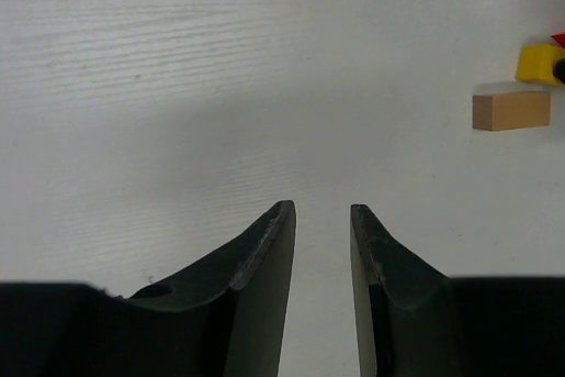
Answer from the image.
[INFO] the small tan block at 509,111 estimated length (mm): 55
[INFO] range the yellow block at 538,59 to the small tan block at 509,111 (mm): 46
[INFO] the small tan block at 509,111 width (mm): 25
[INFO] camera-to-yellow block at 538,59 distance (mm): 307
